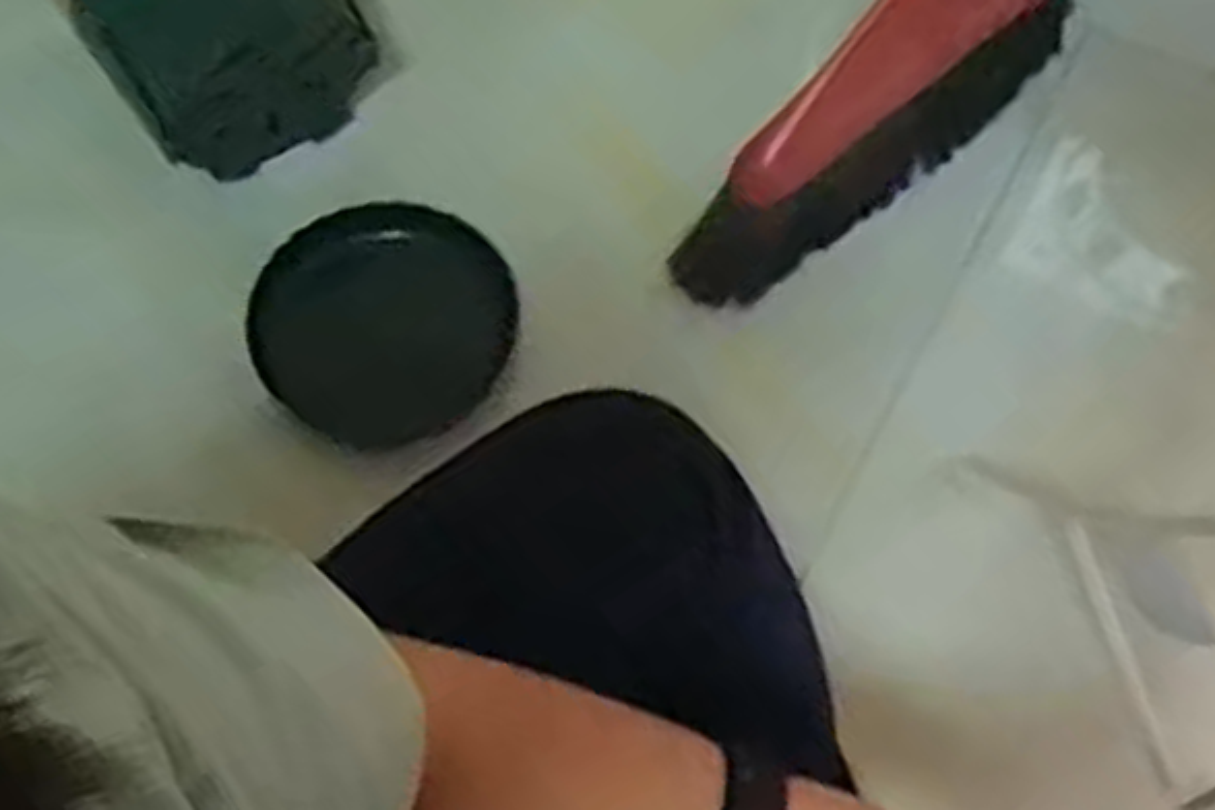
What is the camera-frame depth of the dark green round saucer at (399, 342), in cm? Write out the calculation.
Edge pixels: (245, 326), (519, 326)
Physical span parallel to the image plane: about 17.6 cm
Span in pixels = 519 - 245 = 274 px
Focal length: about 1410 px
Depth = focal length * physical span / span in pixels = 1410 * 17.6 / 274 = 90.6 cm
